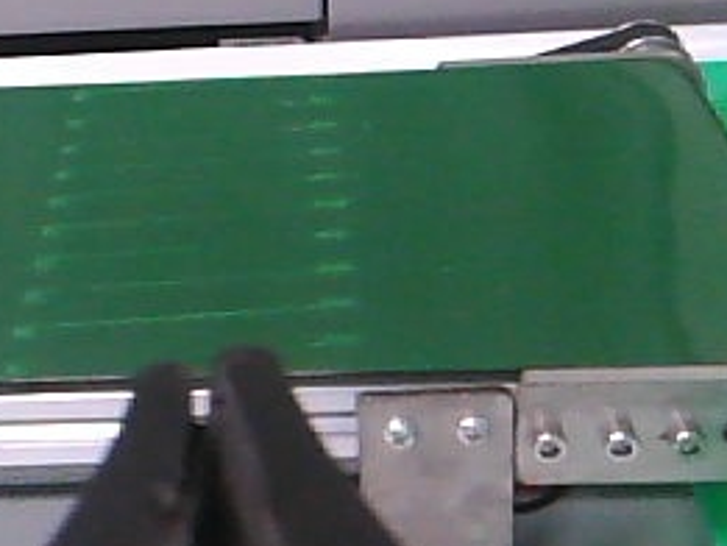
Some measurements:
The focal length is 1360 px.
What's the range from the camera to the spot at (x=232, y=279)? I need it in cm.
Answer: 34.2 cm.
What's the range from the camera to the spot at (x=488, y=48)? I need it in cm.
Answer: 60.9 cm.
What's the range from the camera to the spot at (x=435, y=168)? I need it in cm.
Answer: 38.4 cm.
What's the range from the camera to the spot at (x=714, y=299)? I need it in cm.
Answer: 32.9 cm.
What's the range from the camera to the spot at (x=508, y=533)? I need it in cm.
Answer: 32.9 cm.
